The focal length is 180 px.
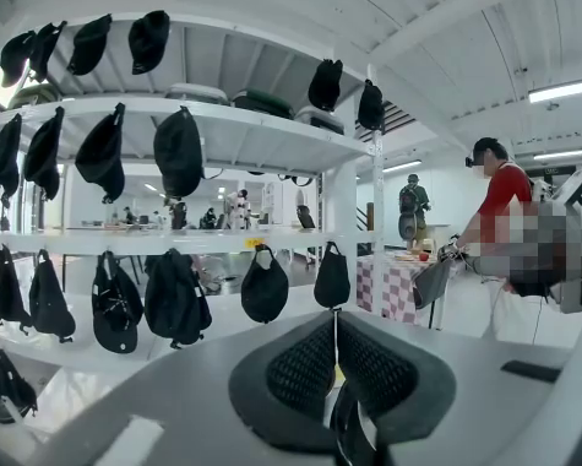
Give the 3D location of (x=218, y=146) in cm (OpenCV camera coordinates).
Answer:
(-36.3, -40.9, 84.5)

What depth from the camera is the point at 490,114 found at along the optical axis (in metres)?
1.496

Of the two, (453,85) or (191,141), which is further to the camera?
(453,85)

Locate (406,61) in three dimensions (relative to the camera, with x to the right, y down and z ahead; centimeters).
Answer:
(119.3, -194.8, 132.0)

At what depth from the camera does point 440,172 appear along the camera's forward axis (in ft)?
10.372

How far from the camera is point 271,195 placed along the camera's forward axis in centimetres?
513.0

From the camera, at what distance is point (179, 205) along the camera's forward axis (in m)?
3.190

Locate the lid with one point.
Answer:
[353,450]

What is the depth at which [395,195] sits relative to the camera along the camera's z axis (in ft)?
13.837

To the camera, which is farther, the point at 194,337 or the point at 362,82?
the point at 362,82

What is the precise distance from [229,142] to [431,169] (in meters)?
4.457

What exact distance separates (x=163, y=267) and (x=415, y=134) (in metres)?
4.309

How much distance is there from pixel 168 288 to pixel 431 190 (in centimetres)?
469.5

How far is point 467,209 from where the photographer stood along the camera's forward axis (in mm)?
2702

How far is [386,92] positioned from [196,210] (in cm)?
492.9

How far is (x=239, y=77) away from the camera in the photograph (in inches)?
34.03

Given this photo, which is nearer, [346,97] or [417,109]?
[346,97]

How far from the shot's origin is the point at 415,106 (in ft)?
5.906
